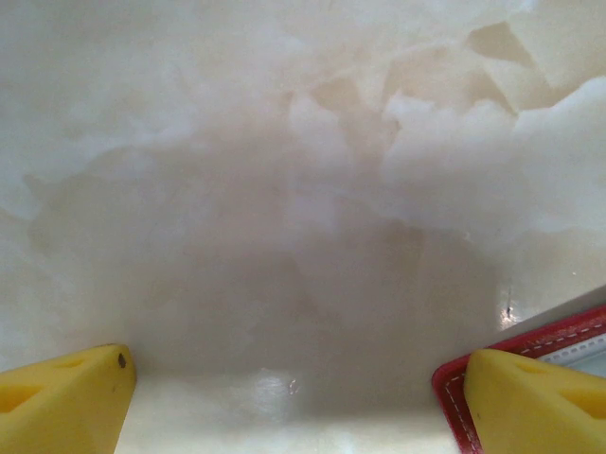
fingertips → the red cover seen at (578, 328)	70 millimeters
